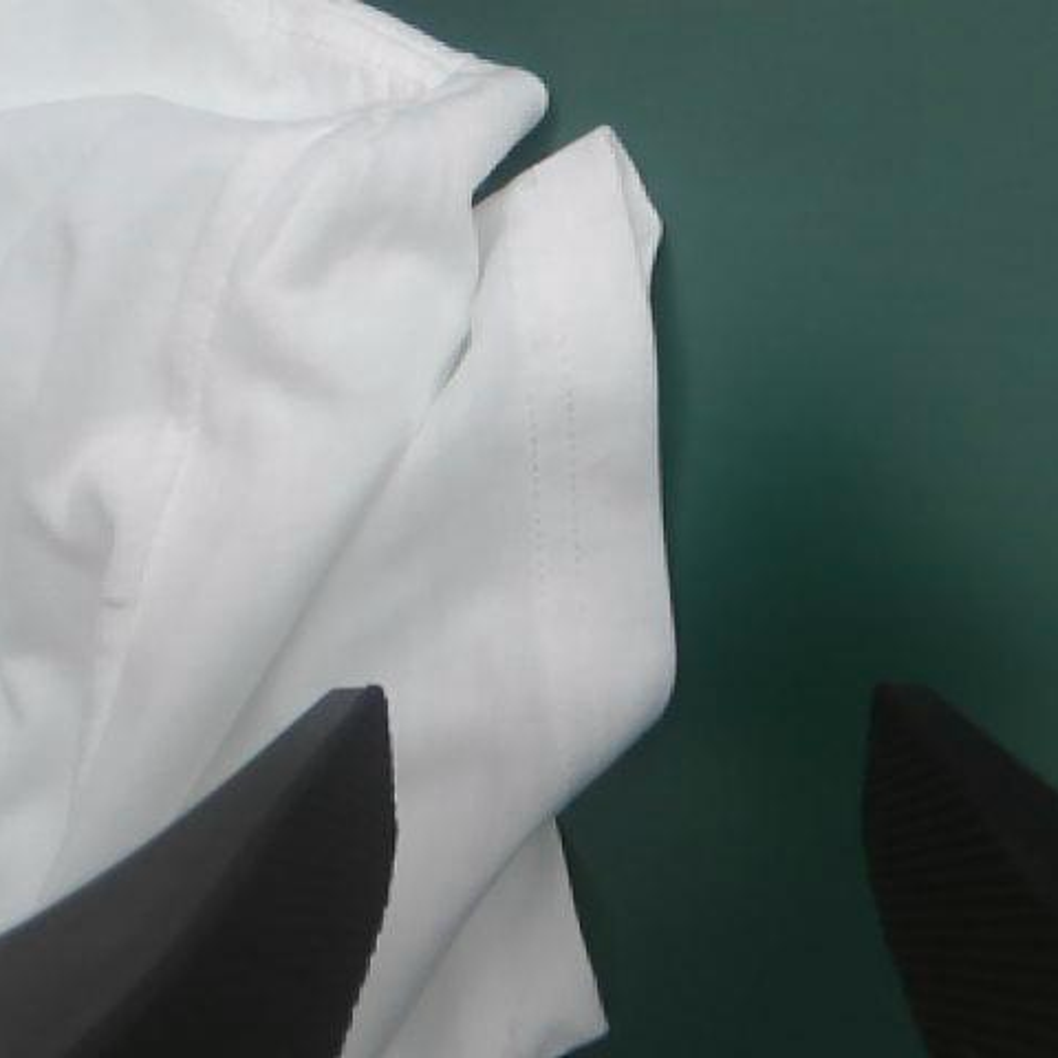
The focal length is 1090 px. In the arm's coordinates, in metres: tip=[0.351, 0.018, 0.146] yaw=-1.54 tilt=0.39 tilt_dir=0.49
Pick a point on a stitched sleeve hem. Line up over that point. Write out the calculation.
Stitched sleeve hem: pixel (565, 508)
Going straight down, the gripper lands at: (680, 665)
Offset right in the picture: about -0.019 m
Offset up in the picture: about 0.027 m
Picture right, in the arm's axes = (cos(yaw), sin(yaw)) = (cos(-1.54), sin(-1.54)) = (0.031, -1.000)
Picture up, in the arm's axes = (-sin(yaw), cos(yaw)) = (1.000, 0.031)
Move = offset right * picture right + offset up * picture up = -0.019 * (0.031, -1.000) + 0.027 * (1.000, 0.031) = (0.026, 0.020) m
Goal = tip + move = (0.351, 0.018) + (0.026, 0.020) = (0.377, 0.038) m
Distance to move = sqrt(0.026^2 + 0.020^2) = 0.033 m
Lined up already (within 0.02 m)? 0.033 >= 0.02, so no
